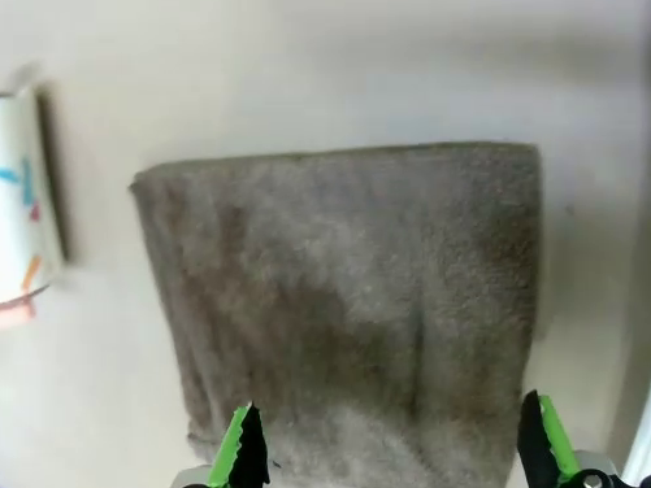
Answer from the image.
If you measured from the camera, how much farther would the surface at (40, 230) be than the surface at (634, 105) in cm? Roughly is fine. 9 cm
How much farther into the scene does the surface at (103, 131) lie than the surface at (554, 430) in cm? Roughly is fine. 11 cm
How far is the surface at (642, 247) from where the picture was taken in cm? Roughly is fine. 13 cm
How far apart, point to point, are the surface at (642, 247) and the surface at (613, 30) in cm? Roughly is fine. 7 cm
